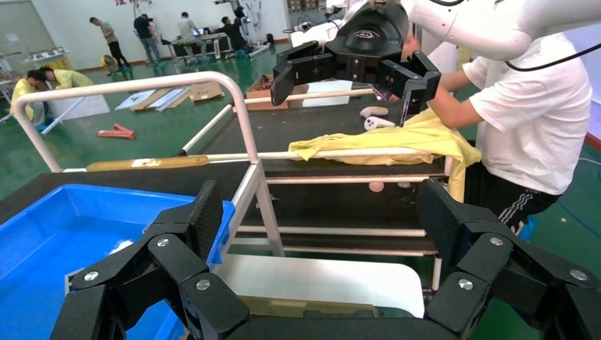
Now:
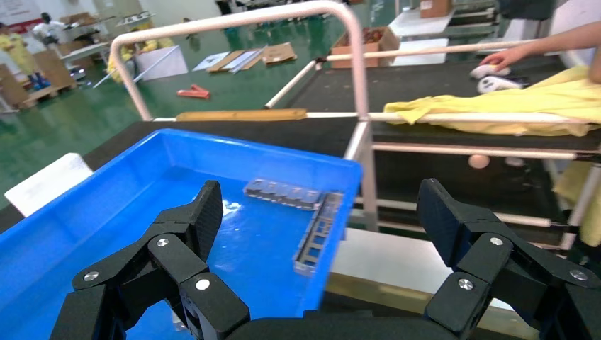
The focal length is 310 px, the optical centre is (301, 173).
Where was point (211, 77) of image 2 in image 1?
[136, 116]
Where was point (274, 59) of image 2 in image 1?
[202, 97]
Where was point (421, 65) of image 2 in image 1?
[323, 106]
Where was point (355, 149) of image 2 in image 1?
[243, 190]
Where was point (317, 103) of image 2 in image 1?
[232, 144]
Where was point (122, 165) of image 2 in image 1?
[25, 220]
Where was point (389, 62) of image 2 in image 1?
[301, 103]
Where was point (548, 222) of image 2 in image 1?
[426, 232]
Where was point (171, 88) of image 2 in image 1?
[92, 128]
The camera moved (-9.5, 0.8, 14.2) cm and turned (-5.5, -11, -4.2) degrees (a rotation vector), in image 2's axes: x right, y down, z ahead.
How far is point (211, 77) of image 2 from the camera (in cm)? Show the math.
Same point in image 1: (136, 116)
Lens distortion: small
Without the rotation = (136, 116) rotated by (5.5, 11, 4.2) degrees = (209, 81)
Shift in y = 81 - 77 = 4 px, too small to triangulate
Depth ≈ 411.2 cm
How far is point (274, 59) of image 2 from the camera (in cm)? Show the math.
Same point in image 1: (202, 97)
Lens distortion: small
Without the rotation = (202, 97) rotated by (5.5, 11, 4.2) degrees = (269, 63)
Shift in x = 269 - 274 = -5 px, too small to triangulate
Depth ≈ 423.6 cm
